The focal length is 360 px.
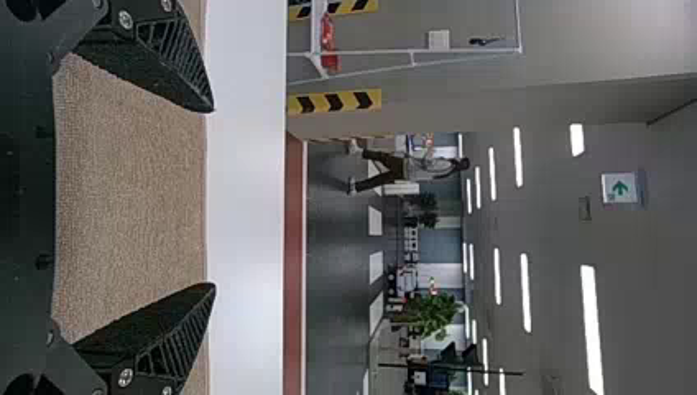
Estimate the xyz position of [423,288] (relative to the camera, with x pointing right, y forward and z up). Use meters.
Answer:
(1.915, 9.838, -2.558)

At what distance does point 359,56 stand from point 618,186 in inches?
86.59

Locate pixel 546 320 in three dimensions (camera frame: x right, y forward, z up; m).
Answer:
(2.725, 5.010, -1.754)

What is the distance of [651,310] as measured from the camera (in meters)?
2.632

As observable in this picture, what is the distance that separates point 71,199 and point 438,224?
10.117 m

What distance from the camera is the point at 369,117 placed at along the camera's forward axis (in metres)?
2.500

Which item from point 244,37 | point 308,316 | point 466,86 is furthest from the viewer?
point 308,316

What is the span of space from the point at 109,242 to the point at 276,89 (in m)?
0.407

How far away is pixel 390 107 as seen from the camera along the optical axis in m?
2.319

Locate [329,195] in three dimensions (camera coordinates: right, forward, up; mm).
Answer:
(-277, 4093, 11)

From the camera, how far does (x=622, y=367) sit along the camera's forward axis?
3.064 m

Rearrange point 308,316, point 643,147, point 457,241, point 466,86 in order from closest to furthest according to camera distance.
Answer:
point 466,86 < point 643,147 < point 308,316 < point 457,241

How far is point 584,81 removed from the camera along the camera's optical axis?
1.976 meters

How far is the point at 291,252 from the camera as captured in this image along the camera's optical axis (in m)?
2.942

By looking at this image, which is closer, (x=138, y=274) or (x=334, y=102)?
(x=138, y=274)

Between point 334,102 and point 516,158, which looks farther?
point 516,158

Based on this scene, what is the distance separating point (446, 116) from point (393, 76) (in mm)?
508

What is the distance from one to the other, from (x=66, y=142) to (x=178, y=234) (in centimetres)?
13.6

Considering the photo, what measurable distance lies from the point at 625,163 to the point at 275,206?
3.329m

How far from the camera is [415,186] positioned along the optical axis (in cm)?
930.2

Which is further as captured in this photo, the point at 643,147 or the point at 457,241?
the point at 457,241

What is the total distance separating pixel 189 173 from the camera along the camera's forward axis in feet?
1.217

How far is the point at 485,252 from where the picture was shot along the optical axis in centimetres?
890.3
